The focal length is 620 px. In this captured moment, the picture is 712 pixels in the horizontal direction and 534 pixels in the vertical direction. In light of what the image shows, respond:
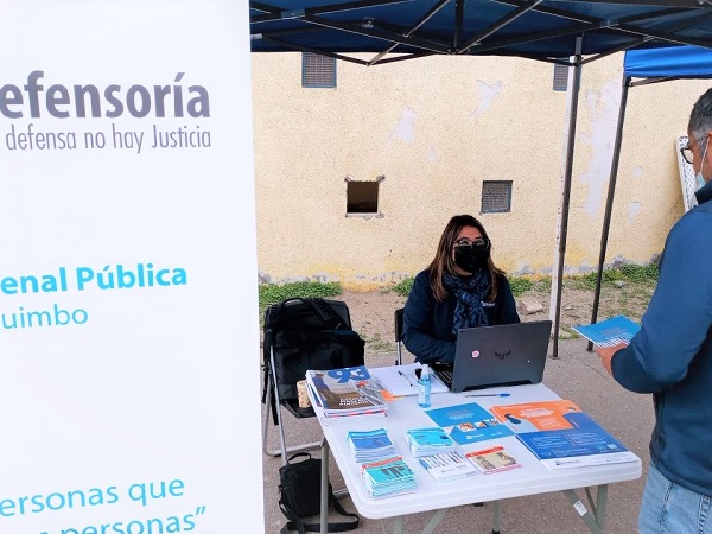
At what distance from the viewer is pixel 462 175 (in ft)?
22.3

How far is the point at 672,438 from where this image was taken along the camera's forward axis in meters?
1.63

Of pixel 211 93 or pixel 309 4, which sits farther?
pixel 309 4

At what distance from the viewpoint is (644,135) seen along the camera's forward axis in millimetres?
7376

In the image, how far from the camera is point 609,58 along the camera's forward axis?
6926mm

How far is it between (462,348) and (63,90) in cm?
179

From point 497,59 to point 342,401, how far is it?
17.1 feet

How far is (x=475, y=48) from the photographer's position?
11.4 ft

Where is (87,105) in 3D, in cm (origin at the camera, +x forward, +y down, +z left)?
(108, -28, 47)

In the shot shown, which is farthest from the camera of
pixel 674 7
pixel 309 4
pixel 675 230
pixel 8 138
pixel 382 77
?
pixel 382 77

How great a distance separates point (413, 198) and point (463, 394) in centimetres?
436

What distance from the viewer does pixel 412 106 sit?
648cm

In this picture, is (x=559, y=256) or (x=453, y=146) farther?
(x=453, y=146)

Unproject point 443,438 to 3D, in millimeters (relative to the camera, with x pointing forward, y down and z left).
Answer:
(2146, 598, -305)

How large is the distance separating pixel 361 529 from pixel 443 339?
39.1 inches

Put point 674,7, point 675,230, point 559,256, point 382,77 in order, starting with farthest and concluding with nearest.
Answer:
point 382,77, point 559,256, point 674,7, point 675,230

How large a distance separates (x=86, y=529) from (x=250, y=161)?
802 mm

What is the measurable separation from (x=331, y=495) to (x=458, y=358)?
41.8 inches

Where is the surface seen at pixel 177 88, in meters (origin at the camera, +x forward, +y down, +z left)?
(1.12, -0.32, 0.32)

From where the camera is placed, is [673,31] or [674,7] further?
[673,31]

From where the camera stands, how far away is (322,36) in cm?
356

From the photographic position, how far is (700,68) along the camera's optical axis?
3.77 metres

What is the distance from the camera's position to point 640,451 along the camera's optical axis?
3650mm
